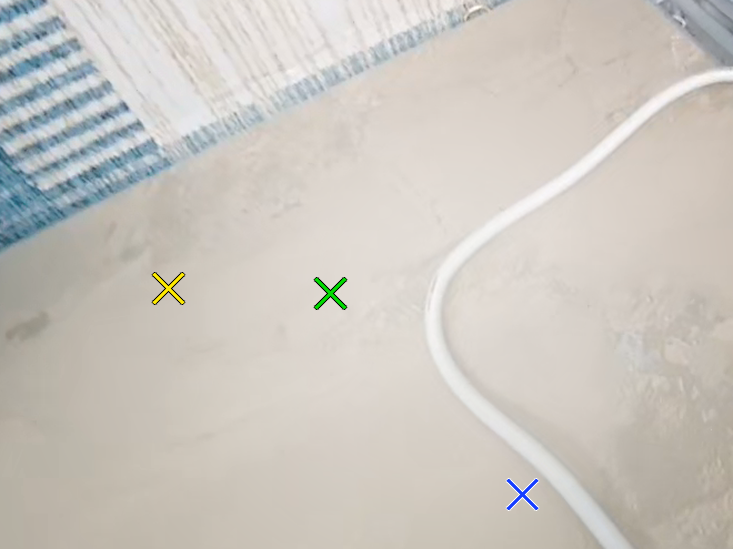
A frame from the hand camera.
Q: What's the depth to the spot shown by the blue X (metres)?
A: roughly 0.276 metres
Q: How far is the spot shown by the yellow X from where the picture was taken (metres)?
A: roughly 0.424 metres
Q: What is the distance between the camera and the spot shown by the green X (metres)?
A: roughly 0.378 metres
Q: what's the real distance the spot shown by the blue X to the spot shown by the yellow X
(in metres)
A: roughly 0.223 metres
